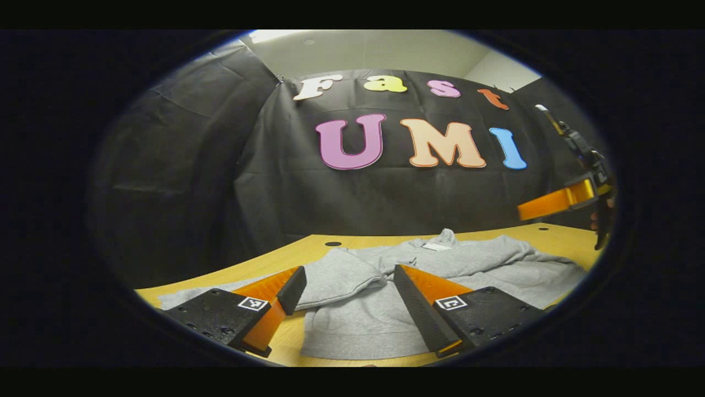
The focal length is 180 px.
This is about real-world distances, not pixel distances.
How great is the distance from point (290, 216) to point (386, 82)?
88.2 cm

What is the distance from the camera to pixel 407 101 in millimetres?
680

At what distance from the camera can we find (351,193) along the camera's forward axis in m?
0.702

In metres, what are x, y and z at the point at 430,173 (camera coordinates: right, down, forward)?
(0.311, -0.134, 0.648)

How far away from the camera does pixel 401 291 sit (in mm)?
123

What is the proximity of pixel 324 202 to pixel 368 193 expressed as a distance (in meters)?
0.183

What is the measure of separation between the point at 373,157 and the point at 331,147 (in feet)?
0.598

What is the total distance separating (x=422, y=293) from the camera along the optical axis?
9.1 cm

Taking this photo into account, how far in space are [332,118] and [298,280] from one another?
0.772 m

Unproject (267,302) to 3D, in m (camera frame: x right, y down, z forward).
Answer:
(-0.043, 0.057, 0.067)

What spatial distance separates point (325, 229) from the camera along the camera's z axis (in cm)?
72.2

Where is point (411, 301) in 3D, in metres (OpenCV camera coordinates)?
(0.039, 0.076, 0.097)

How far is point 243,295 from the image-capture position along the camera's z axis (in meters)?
0.068

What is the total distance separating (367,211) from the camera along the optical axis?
27.13 inches

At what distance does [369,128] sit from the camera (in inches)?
26.70

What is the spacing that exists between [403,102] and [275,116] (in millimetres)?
628

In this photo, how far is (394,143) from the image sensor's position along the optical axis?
2.191ft

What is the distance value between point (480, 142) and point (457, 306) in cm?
82.8
